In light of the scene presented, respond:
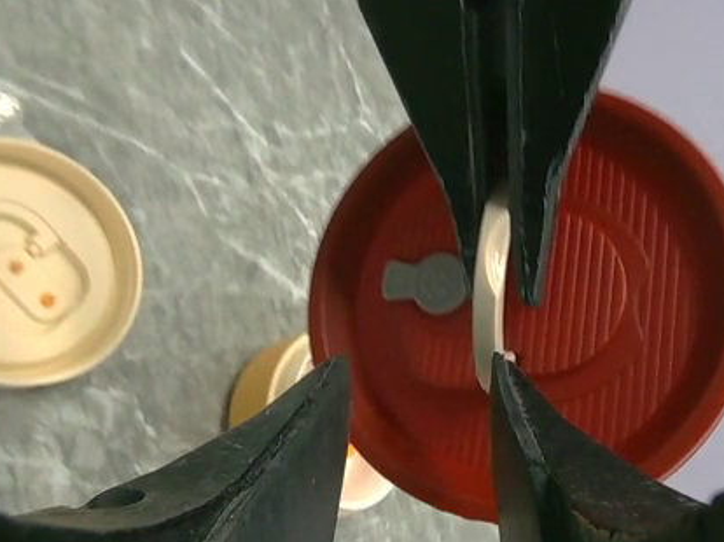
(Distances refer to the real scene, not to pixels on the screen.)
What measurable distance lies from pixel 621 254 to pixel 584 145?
31mm

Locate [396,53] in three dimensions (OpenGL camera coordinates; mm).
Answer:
(7, 44, -141)

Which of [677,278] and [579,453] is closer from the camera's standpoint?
[579,453]

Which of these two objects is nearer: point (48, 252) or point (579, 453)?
point (579, 453)

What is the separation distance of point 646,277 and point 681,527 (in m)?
0.139

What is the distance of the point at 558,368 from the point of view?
162 mm

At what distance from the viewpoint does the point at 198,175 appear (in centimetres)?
45.1

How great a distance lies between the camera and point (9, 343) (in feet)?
1.095

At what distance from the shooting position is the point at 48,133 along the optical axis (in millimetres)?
381

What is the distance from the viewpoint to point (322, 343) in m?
0.190

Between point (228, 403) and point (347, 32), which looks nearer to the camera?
point (228, 403)

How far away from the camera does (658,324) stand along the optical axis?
0.160 meters

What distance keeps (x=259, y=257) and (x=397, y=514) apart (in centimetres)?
22.5

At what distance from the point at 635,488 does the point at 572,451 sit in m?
0.014

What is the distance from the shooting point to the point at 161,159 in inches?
17.01

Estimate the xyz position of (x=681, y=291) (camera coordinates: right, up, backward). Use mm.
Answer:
(78, -5, -161)

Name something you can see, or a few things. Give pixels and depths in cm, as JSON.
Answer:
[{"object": "red lid", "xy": [639, 327], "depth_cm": 16.1}, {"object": "cream lid", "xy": [6, 261], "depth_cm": 34.3}]

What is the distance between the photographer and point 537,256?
152 millimetres
